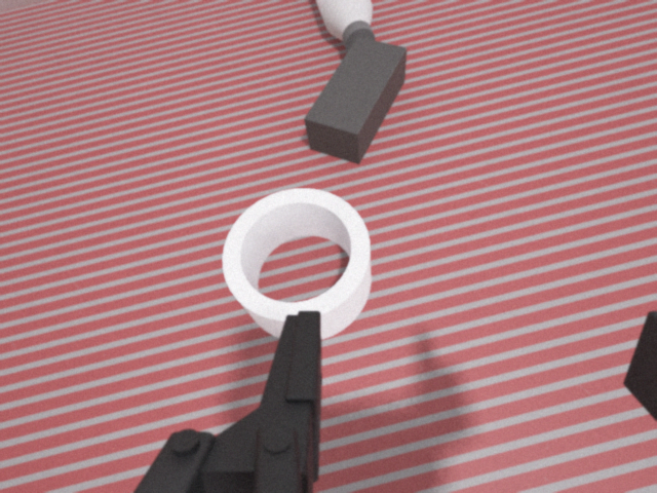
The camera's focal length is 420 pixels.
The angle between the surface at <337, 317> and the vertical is 0°.
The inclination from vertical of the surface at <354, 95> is 90°.
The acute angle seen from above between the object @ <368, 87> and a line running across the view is 64°.
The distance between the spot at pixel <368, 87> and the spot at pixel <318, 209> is 129 mm.
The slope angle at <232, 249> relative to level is 0°.
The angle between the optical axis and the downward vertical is 29°.
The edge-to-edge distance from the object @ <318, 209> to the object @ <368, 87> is 66 mm.
